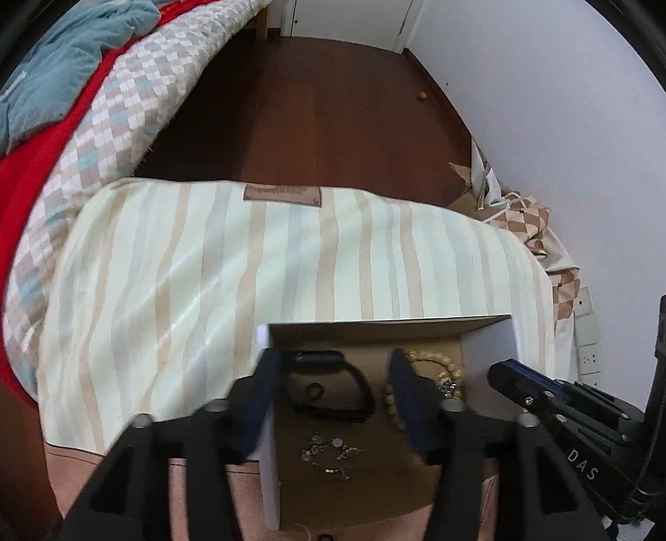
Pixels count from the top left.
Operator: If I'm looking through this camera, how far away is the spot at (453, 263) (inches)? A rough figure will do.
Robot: 10 inches
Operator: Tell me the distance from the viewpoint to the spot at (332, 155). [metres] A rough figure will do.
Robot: 0.90 metres
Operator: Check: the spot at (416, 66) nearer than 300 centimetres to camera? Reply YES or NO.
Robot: YES
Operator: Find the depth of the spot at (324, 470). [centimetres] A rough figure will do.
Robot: 16 centimetres
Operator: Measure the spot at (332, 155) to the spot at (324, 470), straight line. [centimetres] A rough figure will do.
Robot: 93 centimetres
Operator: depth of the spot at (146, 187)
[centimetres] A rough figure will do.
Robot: 22 centimetres
